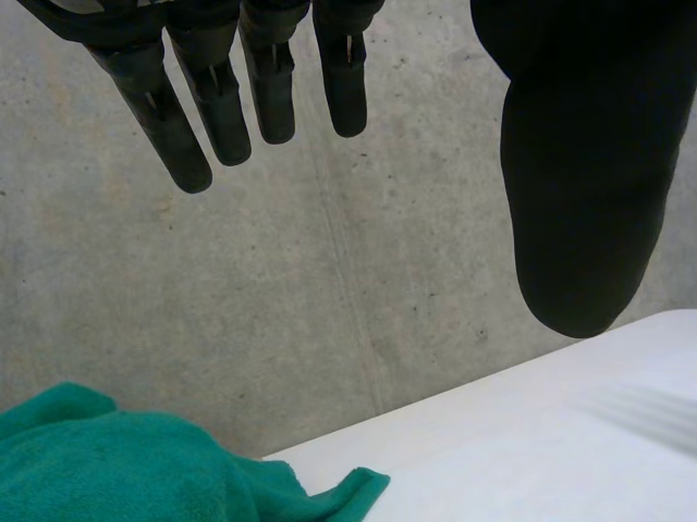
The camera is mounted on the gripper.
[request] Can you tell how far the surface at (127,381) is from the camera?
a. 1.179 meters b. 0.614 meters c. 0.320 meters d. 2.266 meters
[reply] b. 0.614 meters
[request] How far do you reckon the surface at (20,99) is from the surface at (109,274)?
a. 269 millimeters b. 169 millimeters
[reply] a. 269 millimeters
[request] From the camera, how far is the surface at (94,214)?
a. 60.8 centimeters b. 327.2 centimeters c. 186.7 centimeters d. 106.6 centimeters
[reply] a. 60.8 centimeters
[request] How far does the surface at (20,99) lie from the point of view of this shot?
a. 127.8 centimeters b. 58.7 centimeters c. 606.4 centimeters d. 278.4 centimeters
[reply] b. 58.7 centimeters
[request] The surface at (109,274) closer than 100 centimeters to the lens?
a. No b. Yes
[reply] b. Yes
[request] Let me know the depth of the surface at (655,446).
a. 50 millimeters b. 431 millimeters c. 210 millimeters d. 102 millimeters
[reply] b. 431 millimeters
